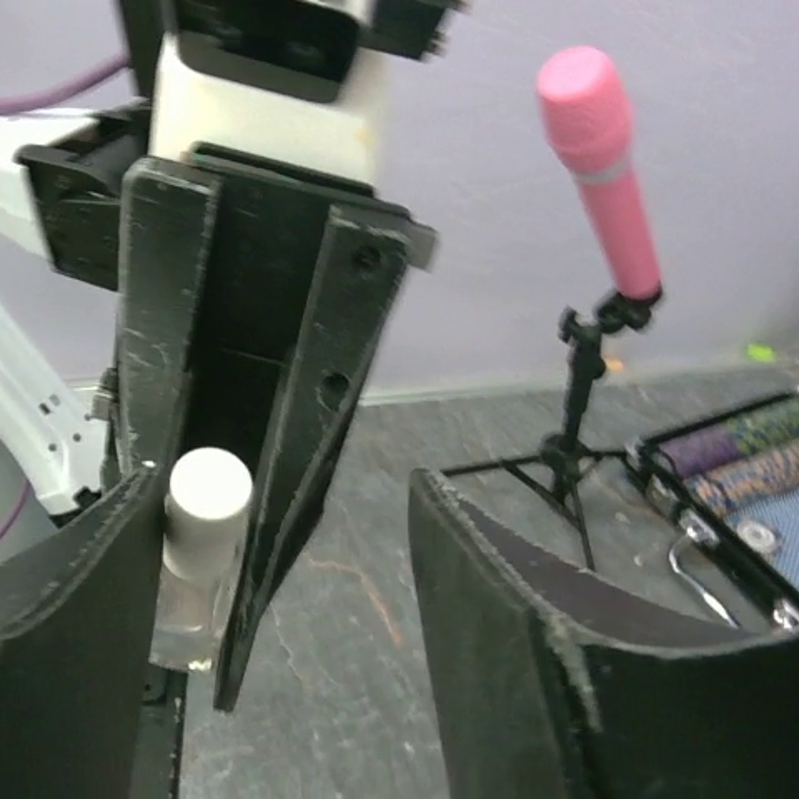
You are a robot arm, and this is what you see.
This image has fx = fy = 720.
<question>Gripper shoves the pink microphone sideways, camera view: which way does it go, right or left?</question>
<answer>right</answer>
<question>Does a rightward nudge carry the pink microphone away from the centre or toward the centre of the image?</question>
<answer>away from the centre</answer>
